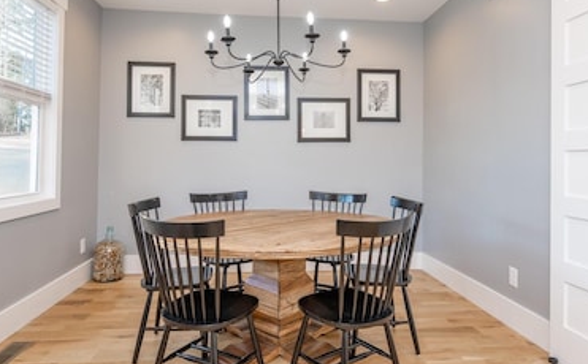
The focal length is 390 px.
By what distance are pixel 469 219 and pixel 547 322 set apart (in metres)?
1.04

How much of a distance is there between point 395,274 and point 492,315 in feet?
4.92

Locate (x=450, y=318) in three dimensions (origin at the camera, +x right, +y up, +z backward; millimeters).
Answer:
(1101, -957, -2762)

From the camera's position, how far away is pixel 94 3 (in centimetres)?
351

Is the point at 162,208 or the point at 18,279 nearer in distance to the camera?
the point at 18,279

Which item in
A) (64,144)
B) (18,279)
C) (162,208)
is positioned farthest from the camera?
(162,208)

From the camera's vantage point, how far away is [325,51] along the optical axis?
3.86m

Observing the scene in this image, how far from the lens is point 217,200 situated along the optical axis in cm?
319

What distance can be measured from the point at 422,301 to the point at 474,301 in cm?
40

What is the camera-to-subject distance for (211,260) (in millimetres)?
2280

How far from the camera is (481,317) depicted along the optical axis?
2.80 meters

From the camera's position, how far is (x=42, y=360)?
2162 mm

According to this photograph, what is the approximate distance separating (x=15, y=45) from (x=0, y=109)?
0.44 meters

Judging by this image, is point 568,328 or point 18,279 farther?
point 18,279

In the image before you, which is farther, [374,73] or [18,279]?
[374,73]

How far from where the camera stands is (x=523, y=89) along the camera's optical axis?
8.28ft

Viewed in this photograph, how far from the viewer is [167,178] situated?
378 centimetres

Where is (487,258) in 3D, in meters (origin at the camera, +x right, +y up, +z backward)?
(1.45, -0.57, -2.95)

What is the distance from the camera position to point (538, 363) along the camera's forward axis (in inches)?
85.0

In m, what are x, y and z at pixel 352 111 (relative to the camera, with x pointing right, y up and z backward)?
(0.59, 0.72, -3.93)

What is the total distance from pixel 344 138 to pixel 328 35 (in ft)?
3.39

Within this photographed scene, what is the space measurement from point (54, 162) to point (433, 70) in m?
3.42

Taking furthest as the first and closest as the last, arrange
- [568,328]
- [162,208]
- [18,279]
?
[162,208], [18,279], [568,328]
